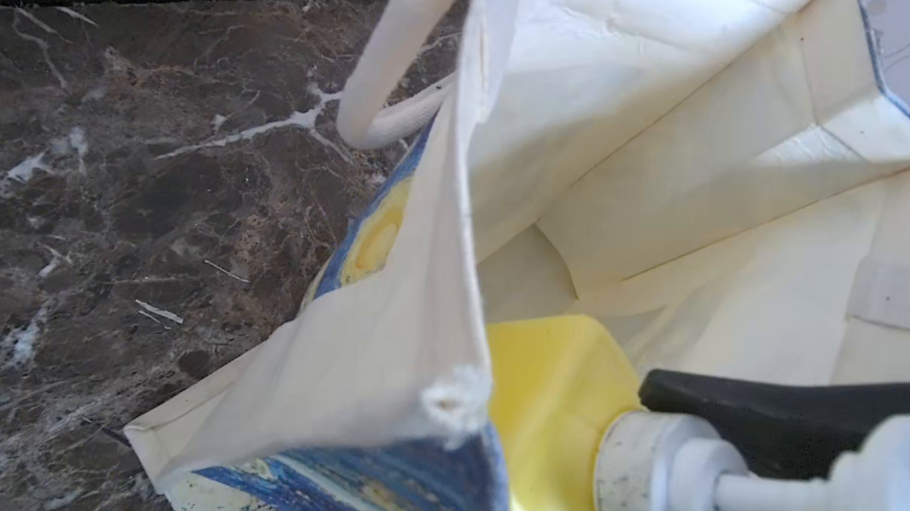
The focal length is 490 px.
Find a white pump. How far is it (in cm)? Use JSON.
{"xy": [682, 503], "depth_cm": 11.1}
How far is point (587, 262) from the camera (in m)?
0.39
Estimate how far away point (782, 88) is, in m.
0.24
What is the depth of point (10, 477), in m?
0.24
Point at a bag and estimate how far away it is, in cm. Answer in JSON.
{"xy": [671, 167], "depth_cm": 30.1}
